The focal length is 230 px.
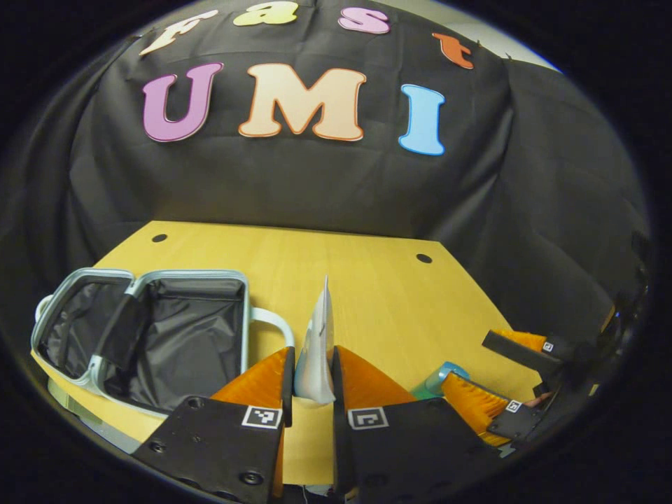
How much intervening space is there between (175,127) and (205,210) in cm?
34.0

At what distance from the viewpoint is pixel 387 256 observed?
2.142 ft

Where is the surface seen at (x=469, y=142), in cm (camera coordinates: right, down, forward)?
(47.5, -43.2, 59.1)

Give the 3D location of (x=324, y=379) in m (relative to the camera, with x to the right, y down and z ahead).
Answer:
(-0.004, 0.065, 0.086)

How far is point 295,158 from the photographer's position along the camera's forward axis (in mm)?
582

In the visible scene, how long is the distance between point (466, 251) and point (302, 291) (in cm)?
62.1

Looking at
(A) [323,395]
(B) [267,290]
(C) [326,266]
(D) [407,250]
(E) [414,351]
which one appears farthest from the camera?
(D) [407,250]

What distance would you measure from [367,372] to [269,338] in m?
0.281

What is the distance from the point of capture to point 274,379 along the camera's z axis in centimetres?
9.0

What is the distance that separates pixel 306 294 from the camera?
45.8 cm

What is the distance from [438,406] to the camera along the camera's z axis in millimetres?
61

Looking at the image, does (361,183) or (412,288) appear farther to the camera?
(361,183)

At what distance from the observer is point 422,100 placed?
1.660 ft

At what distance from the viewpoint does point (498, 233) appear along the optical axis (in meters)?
0.647

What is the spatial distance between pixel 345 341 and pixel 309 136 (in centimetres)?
58.1

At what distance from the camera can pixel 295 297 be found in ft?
1.457

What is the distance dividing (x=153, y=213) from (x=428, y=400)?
908 millimetres

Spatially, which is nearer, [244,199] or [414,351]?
[414,351]

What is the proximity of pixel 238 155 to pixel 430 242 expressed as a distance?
0.735m

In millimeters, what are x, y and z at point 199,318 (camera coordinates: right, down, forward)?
(-243, 135, 330)

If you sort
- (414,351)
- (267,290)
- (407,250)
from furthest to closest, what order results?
(407,250) > (267,290) > (414,351)

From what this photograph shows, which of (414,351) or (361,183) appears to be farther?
(361,183)

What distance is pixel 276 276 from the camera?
0.498 metres
